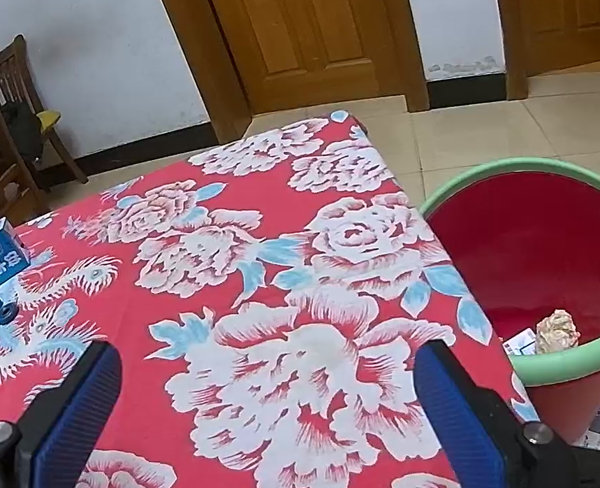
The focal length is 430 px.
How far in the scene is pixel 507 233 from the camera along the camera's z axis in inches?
16.77

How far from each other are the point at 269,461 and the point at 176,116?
6.427 ft

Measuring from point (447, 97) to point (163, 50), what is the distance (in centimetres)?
125.5

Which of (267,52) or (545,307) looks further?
(267,52)

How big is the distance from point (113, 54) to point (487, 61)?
1674 mm

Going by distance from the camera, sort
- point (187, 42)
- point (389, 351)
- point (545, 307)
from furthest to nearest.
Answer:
point (187, 42), point (545, 307), point (389, 351)

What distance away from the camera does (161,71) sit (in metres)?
1.785

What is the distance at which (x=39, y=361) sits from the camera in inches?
12.77

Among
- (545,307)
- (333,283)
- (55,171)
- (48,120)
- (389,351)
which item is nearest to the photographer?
(389,351)

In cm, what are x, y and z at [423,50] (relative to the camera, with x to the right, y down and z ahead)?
(51.0, -76.8, 155.2)

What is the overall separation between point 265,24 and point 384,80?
0.615 meters

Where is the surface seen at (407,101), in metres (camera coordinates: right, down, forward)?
(0.463, -0.596, 1.709)

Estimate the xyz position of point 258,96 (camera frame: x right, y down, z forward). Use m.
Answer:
(-0.203, -0.747, 2.085)

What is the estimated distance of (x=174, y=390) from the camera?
26.9 cm

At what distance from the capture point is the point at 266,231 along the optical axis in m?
0.382

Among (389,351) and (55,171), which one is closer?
(389,351)

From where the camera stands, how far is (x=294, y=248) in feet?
1.156

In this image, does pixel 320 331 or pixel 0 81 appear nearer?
pixel 320 331

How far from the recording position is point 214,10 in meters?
1.816

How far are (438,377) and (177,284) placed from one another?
292mm

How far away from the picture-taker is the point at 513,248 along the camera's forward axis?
0.435 m

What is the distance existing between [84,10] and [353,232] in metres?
1.938

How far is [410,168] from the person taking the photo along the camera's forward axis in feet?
4.650
